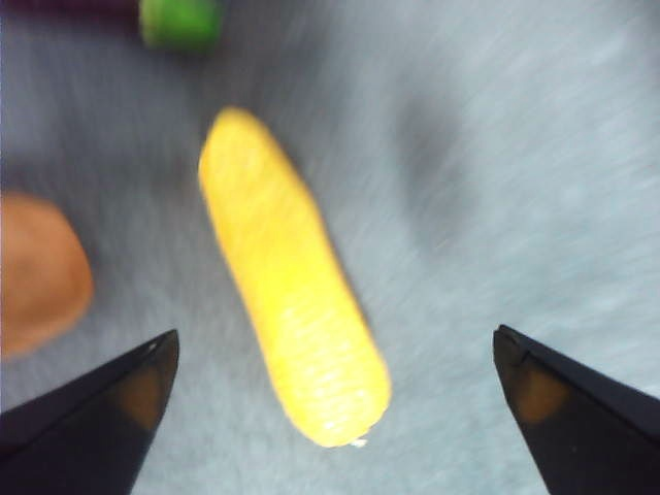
- I want to know how far the brown potato at x=36, y=270 is from the camera. I need it in meters.
= 0.147
- I want to know how far the yellow corn cob at x=294, y=278 is from the camera. I need it in meters.
= 0.171
- I want to know how far point x=232, y=206 is from the camera. I need it in meters.
= 0.174
- I want to know how far point x=299, y=409 is from the camera. I need it in meters.
= 0.173
